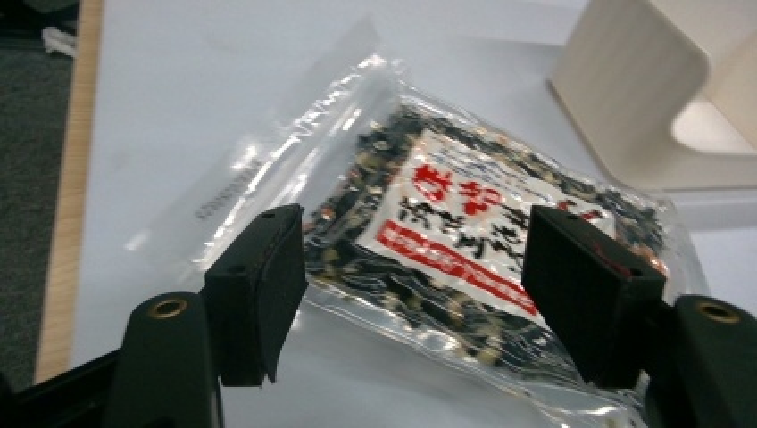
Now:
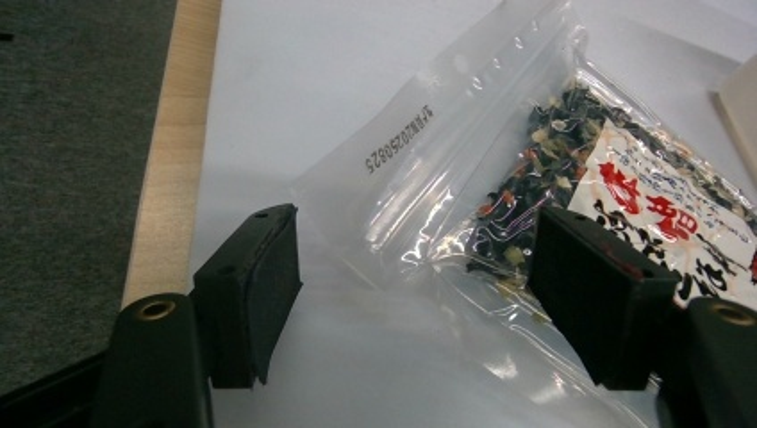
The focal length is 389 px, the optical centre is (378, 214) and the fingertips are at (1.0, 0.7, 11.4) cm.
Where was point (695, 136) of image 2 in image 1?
[529, 121]
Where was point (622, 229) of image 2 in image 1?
[422, 215]
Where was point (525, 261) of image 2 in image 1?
[340, 258]
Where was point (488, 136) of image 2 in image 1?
[316, 169]
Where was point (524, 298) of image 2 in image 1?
[335, 286]
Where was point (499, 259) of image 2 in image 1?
[314, 260]
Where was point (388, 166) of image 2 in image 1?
[220, 212]
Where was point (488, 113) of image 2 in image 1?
[315, 151]
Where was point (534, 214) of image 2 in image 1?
[349, 221]
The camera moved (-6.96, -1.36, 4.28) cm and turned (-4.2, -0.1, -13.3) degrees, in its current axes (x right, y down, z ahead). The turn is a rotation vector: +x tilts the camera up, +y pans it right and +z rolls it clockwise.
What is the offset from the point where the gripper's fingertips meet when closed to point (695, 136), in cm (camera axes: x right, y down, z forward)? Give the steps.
Match in image 1: (529, 121)
Lens distortion: small
With the camera's turn undone = (529, 121) rotated by (4.2, 0.1, 13.3) degrees = (553, 129)
Disparity in x = 553 - 695 = -142 px
Pixels from centre = 553 - 378 = 175 px
Depth = (focal length * move right - pixels from centre * move ahead) / disparity = (389 * (-6.96) - 175 * 4.28) / (-142) = (-2707.44 - 749) / (-142) = -3456.44 / (-142) = 24.3 cm
Right of the camera ≈ 20.0 cm
Down from the camera ≈ -5.0 cm
From the fingertips = (right, down, depth) - fingertips = (20.0, -5.0, 24.3) - (1.0, 0.7, 11.4) = (19.0, -5.7, 12.9) cm
Would the fingertips close on that exact spot? no
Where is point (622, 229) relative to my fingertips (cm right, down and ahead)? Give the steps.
Match in image 1: (422, 215)
Lens distortion: small
With the camera's turn undone = (422, 215) rotated by (4.2, 0.1, 13.3) degrees = (425, 197)
Disparity in x = 425 - 622 = -197 px
Pixels from centre = 425 - 378 = 47 px
Depth = (focal length * move right - pixels from centre * move ahead) / disparity = (389 * (-6.96) - 47 * 4.28) / (-197) = (-2707.44 - 201.16) / (-197) = -2908.6 / (-197) = 14.8 cm
Right of the camera = (x - centre x) * depth / focal length = (622 - 378) * 14.8 / 389 = 9.3 cm
Down from the camera = (y - centre y) * depth / focal length = (229 - 214) * 14.8 / 389 = 0.6 cm
From the fingertips = (right, down, depth) - fingertips = (9.3, 0.6, 14.8) - (1.0, 0.7, 11.4) = (8.3, -0.1, 3.4) cm
Would the fingertips close on that exact spot? no
